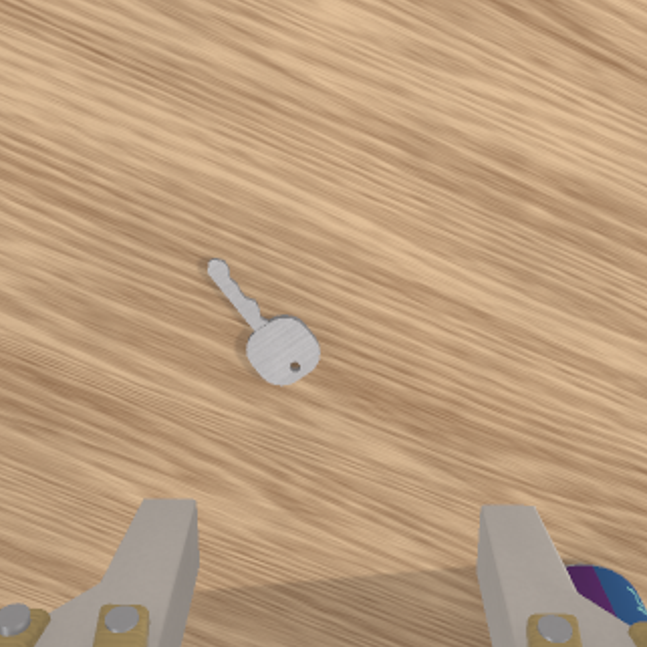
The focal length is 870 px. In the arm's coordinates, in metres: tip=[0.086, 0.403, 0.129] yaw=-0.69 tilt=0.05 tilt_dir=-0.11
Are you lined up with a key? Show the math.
Key: pixel (271, 335)
Going straight down, the gripper lands at: (321, 245)
Offset right in the picture ≈ -0.018 m
Offset up in the picture ≈ -0.033 m
Picture right, in the arm's axes = (cos(yaw), sin(yaw)) = (cos(-0.69), sin(-0.69)) = (0.771, -0.637)
Picture up, in the arm's axes = (-sin(yaw), cos(yaw)) = (0.637, 0.771)
Move = offset right · picture right + offset up · picture up = -0.018 · (0.771, -0.637) + (-0.033) · (0.637, 0.771) = (-0.035, -0.014) m
New position = tip + move = (0.086, 0.403) + (-0.035, -0.014) = (0.051, 0.389) m
Distance to move = √((-0.035)² + (-0.014)²) = 0.038 m
Lined up (within 0.02 m)? 0.038 ≥ 0.02, so no
